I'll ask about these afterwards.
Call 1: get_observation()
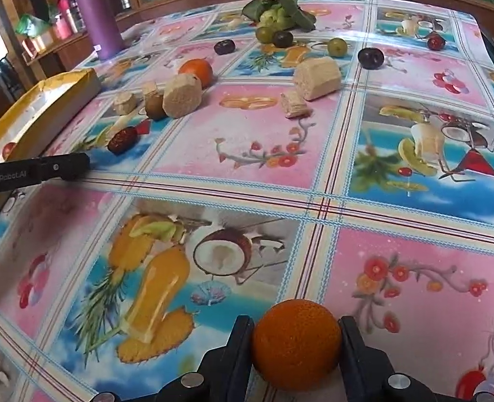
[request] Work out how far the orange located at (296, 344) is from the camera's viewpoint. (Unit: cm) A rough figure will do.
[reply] It's 9 cm away.
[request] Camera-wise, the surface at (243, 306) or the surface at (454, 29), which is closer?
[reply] The surface at (243, 306), by the look of it.
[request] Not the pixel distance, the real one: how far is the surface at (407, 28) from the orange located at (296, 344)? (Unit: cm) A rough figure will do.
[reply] They're about 46 cm apart.
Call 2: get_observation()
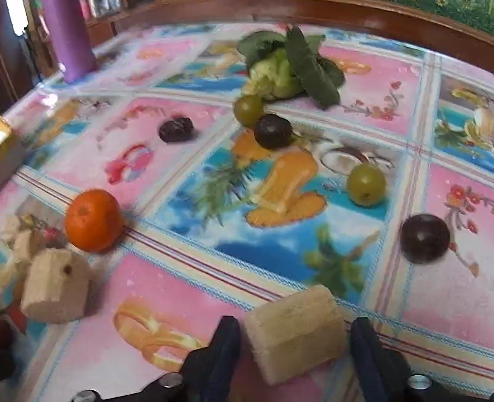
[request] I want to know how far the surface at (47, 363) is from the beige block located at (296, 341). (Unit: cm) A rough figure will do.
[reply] About 13 cm.
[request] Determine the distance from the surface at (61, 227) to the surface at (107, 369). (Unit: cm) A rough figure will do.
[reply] About 11 cm apart.
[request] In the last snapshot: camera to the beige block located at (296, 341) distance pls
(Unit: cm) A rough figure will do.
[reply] About 9 cm from the camera.
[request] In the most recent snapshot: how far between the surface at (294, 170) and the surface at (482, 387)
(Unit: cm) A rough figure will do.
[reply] About 16 cm apart.
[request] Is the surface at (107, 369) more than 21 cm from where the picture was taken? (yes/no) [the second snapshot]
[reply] no
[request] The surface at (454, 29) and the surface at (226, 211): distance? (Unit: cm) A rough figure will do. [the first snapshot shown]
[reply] I get 45 cm.
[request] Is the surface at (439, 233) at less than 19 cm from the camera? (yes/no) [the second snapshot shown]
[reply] yes
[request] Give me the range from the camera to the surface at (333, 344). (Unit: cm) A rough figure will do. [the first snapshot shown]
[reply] Maybe 9 cm.
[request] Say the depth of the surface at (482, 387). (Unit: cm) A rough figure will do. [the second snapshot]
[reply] Looks like 8 cm.
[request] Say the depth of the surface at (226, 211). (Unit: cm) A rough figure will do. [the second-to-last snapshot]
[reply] 18 cm from the camera.
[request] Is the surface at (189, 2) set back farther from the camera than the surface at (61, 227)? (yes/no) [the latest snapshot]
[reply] yes
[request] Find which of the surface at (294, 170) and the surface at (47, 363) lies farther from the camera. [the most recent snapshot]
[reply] Probably the surface at (294, 170).
